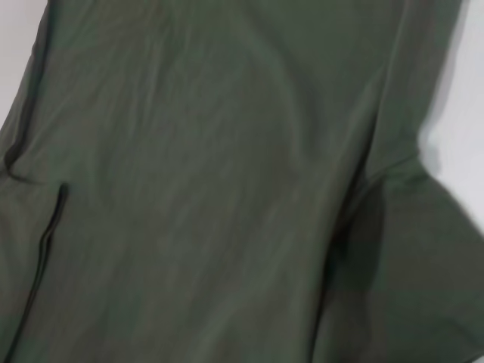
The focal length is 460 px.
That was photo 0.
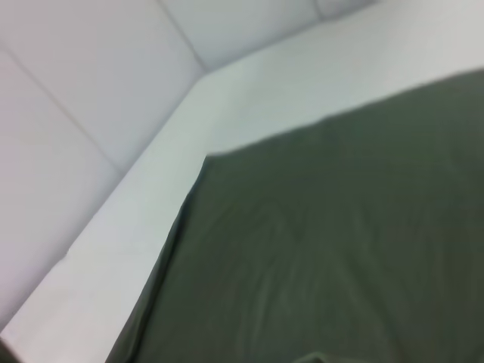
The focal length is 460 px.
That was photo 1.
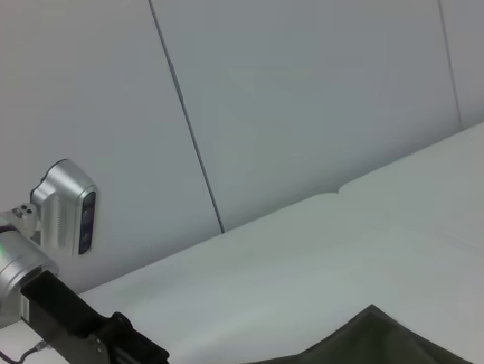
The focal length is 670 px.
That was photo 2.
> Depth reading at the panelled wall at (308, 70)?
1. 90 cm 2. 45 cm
1
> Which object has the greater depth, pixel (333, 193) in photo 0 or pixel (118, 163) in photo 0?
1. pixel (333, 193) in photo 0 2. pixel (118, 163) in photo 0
2
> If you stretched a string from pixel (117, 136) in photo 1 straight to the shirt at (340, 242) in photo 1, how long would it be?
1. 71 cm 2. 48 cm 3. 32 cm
1
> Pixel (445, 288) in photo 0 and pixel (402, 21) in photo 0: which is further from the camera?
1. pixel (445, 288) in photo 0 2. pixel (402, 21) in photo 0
2
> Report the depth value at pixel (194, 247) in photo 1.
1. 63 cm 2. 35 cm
1
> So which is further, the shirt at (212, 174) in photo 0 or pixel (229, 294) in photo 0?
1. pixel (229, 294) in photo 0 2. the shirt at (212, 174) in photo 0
2
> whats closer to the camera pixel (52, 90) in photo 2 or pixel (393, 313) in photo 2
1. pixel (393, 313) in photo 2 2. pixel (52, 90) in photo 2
1
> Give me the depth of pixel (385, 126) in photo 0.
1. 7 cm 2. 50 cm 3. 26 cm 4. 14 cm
3
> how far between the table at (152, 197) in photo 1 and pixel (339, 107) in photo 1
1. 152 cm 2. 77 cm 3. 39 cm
3
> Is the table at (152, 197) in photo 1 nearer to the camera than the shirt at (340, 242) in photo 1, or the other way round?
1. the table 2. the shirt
2
